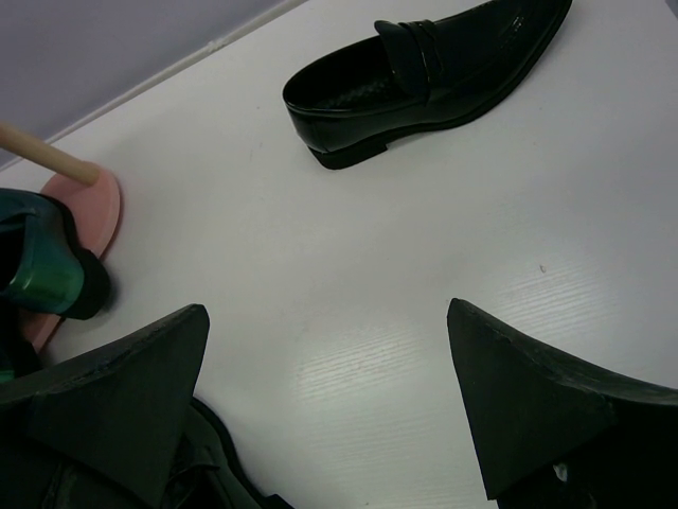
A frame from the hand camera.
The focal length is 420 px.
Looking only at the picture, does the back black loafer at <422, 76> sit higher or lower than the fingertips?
higher
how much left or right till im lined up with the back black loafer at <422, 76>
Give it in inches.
right by 3.2
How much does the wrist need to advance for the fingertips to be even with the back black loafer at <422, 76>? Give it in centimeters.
29.6
